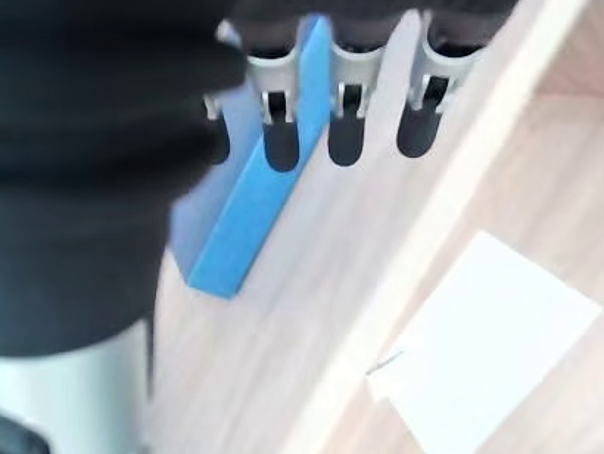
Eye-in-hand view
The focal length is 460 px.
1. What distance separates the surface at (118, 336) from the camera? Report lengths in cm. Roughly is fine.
approx. 6 cm
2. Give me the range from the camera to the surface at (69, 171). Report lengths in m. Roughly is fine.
approx. 0.05 m
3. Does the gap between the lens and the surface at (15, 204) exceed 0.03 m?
yes
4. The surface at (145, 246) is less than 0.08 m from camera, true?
yes
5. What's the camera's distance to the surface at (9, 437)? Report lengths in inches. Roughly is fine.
approx. 2 in
